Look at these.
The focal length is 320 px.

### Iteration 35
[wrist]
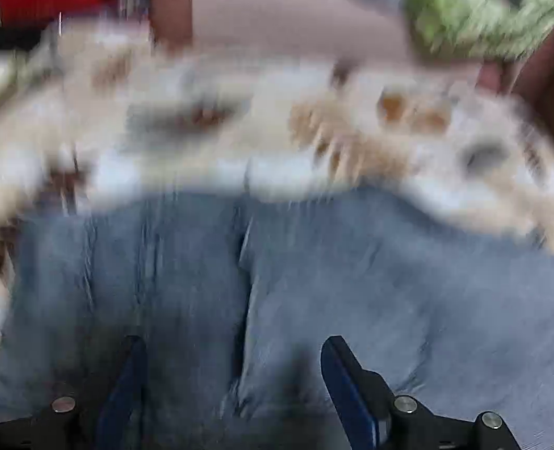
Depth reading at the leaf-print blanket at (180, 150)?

The depth is 11.5 inches.

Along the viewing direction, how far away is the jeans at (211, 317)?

The depth is 5.9 inches.

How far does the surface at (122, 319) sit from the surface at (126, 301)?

They're about 0.4 inches apart.


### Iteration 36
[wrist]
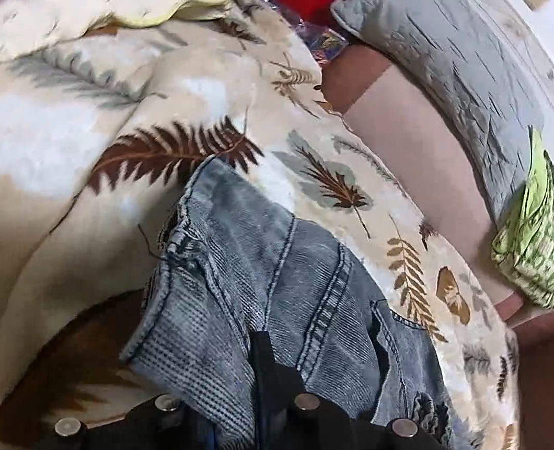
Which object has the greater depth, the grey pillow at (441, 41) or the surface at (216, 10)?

My answer is the grey pillow at (441, 41).

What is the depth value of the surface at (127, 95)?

It's roughly 8.6 inches from the lens.

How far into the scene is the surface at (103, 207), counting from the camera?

The depth is 5.6 inches.

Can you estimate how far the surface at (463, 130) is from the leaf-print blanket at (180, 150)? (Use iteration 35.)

16.7 inches or so.

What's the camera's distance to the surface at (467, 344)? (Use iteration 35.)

Depth: 7.5 inches.

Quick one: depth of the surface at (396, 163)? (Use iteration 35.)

I'd estimate 13.1 inches.

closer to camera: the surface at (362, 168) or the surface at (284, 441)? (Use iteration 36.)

Should be the surface at (284, 441).

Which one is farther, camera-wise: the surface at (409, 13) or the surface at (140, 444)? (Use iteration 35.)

The surface at (409, 13) is the farther one.

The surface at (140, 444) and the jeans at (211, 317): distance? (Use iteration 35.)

I get 2.8 inches.

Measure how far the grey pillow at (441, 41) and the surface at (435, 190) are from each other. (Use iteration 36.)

The distance is about 12.7 inches.

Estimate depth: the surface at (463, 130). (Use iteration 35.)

17.1 inches, roughly.

